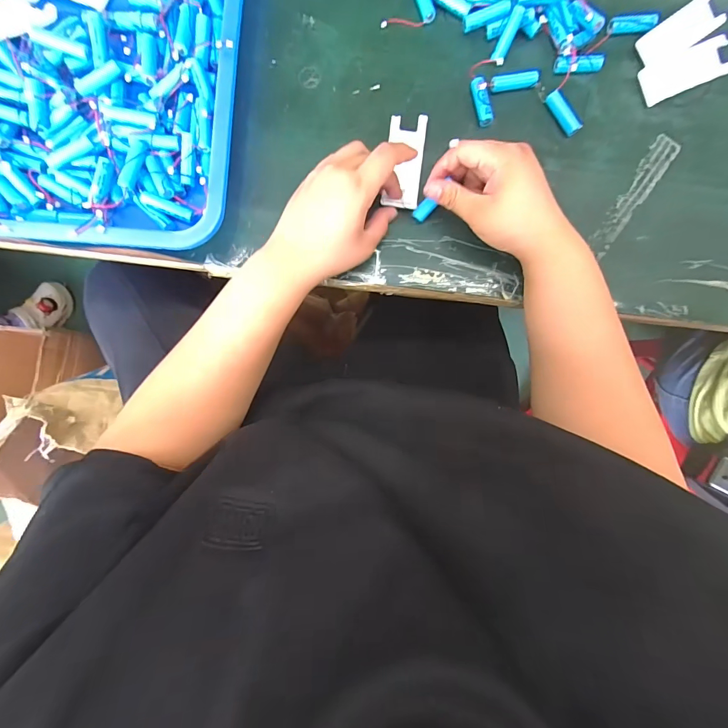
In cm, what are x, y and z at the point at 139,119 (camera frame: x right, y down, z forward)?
(-23.3, -25.3, 37.8)

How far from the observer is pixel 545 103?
1.342 ft

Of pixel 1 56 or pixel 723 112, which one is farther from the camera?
pixel 723 112

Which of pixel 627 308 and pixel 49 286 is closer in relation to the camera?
pixel 627 308

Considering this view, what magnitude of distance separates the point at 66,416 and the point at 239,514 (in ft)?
1.73

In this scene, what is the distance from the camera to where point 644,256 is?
1.313ft

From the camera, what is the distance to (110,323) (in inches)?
19.52

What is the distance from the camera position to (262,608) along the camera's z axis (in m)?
0.17

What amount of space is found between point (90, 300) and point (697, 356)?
3.030ft

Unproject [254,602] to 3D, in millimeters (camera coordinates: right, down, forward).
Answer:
(-53, 116, 178)

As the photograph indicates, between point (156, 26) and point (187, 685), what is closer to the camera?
point (187, 685)

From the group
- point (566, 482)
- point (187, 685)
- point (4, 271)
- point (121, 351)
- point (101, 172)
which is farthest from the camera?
point (4, 271)

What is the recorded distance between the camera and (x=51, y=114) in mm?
374

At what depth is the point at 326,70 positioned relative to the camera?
0.41 metres

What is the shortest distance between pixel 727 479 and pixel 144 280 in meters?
0.83

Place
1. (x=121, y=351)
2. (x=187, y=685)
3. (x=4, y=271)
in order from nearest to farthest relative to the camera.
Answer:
(x=187, y=685), (x=121, y=351), (x=4, y=271)

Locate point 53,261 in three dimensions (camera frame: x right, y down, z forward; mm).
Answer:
(-954, -315, 1123)

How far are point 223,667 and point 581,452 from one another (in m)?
0.25

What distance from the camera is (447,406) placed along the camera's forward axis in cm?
31.6

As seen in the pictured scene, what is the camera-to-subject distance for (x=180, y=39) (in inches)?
14.75

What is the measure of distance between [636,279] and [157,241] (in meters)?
0.50

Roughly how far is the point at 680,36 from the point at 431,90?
0.28 m

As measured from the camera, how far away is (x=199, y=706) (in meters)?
0.15
